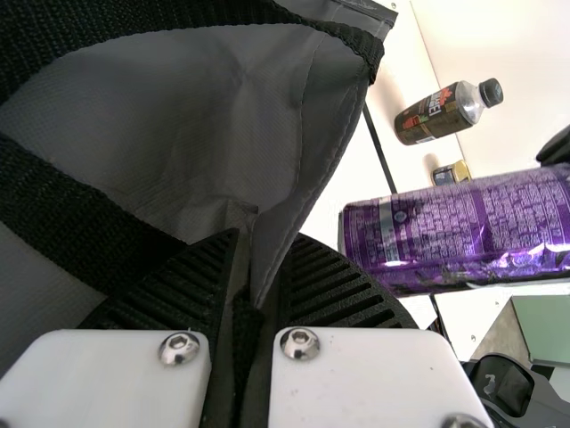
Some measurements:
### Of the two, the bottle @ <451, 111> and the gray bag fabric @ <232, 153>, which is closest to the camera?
the gray bag fabric

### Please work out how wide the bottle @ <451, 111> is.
about 7.1 centimeters

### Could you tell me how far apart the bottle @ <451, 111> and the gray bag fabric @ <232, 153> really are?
about 48.2 centimeters

